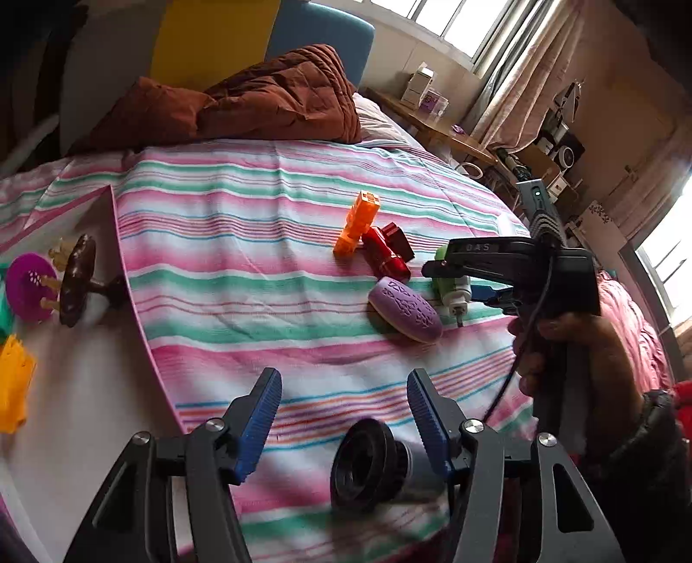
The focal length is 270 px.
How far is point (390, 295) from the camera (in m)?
0.224
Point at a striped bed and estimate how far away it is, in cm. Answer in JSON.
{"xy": [242, 269], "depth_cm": 20.8}
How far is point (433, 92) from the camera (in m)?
0.935
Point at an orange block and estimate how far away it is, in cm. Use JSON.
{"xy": [358, 222], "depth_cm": 25.2}
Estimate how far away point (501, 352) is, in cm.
26.6
